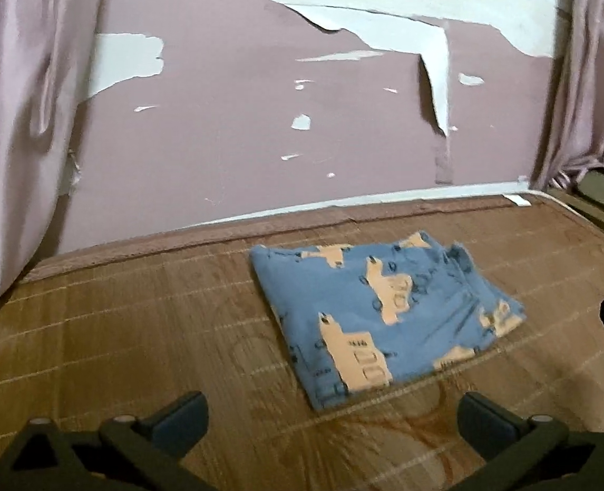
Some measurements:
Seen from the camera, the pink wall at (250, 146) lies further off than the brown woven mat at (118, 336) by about 8.6 inches.
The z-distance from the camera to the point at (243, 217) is 22.1 inches.
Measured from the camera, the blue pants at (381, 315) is 12.4 inches away.
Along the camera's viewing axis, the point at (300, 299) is 12.8 inches out.
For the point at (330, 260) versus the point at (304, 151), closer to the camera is the point at (330, 260).
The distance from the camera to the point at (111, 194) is 18.6 inches.
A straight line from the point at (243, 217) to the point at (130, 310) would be 9.9 inches long.
